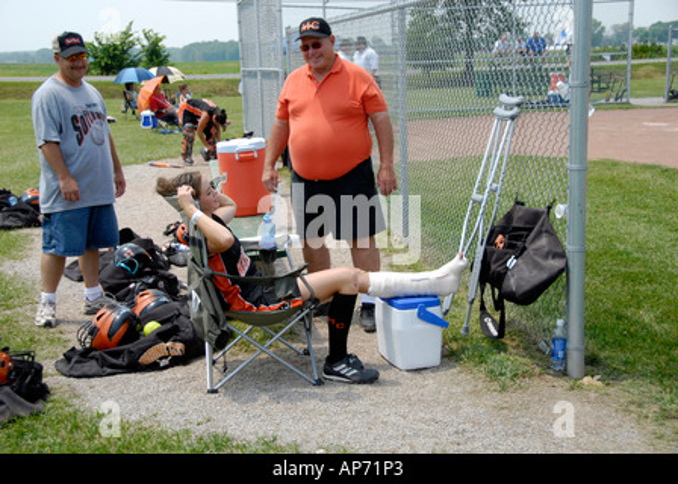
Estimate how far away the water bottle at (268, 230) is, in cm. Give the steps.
Opposite edges: (266, 212), (268, 249)
True size ≈ 26.8 cm
Apparent size = √((268 − 266)² + (249 − 212)²) = 37 px
Focal length ≈ 650 px
Depth = focal length × true size ÷ apparent size = 650 × 26.8 ÷ 37 = 470.8 cm
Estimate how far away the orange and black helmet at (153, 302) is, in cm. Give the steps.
Opposite edges: (133, 311), (166, 294)
True size ≈ 28.4 cm
Apparent size = √((166 − 133)² + (311 − 294)²) = 37 px
Depth = focal length × true size ÷ apparent size = 650 × 28.4 ÷ 37 = 498.9 cm
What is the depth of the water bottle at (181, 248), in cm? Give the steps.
Opposite edges: (169, 244), (189, 250)
True size ≈ 21.1 cm
Apparent size = √((189 − 169)² + (250 − 244)²) = 21 px
Depth = focal length × true size ÷ apparent size = 650 × 21.1 ÷ 21 = 653.1 cm
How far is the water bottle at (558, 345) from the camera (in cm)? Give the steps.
Opposite edges: (558, 318), (557, 372)
True size ≈ 32.0 cm
Apparent size = √((558 − 557)² + (372 − 318)²) = 54 px
Depth = focal length × true size ÷ apparent size = 650 × 32.0 ÷ 54 = 385.2 cm
